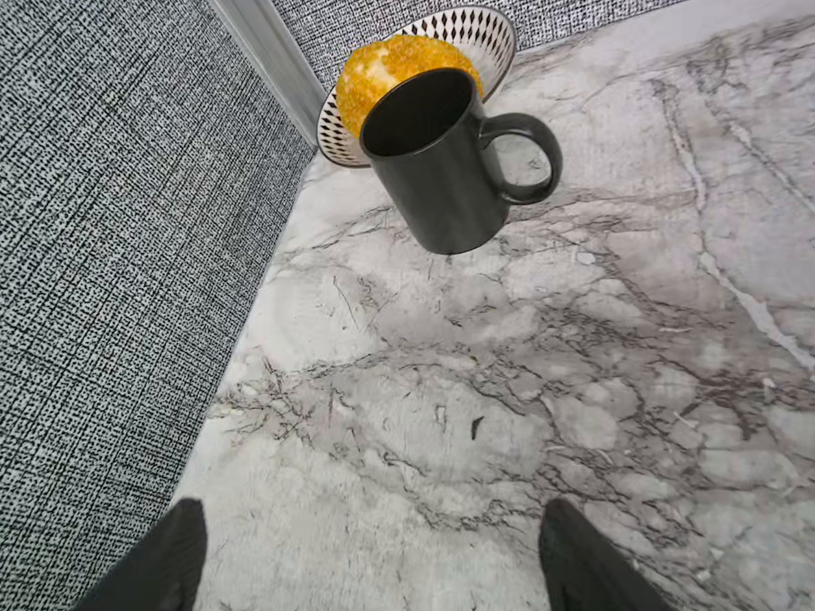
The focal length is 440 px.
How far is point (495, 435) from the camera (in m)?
0.245
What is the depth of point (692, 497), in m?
0.193
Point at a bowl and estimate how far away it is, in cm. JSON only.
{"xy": [475, 26], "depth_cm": 44.2}
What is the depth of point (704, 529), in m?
0.186
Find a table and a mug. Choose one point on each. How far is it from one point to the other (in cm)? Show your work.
Table: at (604, 380), depth ~ 23.4 cm
Mug: at (442, 191), depth ~ 28.4 cm
Difference across the image ~ 12.9 cm
Depth difference = 28.4 - 23.4 = 5.0 cm
Total distance = sqrt(difference across the image**2 + depth difference**2) = sqrt(12.9**2 + 5.0**2) = 13.8 cm
